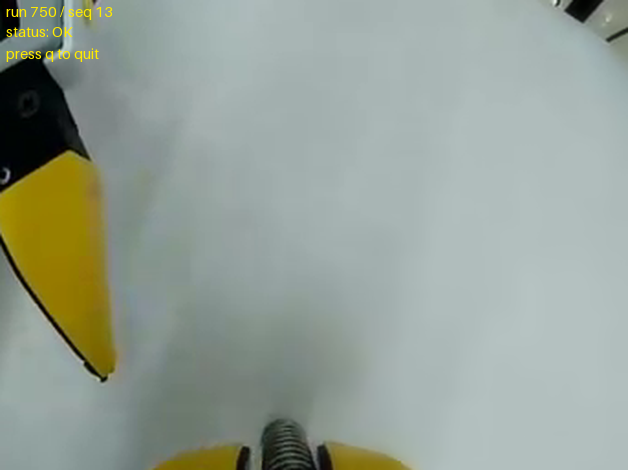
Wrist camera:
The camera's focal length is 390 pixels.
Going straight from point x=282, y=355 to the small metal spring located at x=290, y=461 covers 5.1 centimetres.
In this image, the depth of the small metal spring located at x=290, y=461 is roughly 9.4 centimetres.
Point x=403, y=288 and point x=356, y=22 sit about 14.8 centimetres from each other.
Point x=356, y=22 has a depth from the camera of 19.7 centimetres.
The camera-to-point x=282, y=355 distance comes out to 14.2 centimetres.
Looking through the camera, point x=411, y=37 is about 20.0 centimetres away.
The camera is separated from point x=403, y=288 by 15.6 centimetres.
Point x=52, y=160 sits 5.9 centimetres from the camera.
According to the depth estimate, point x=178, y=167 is 15.9 centimetres from the camera.
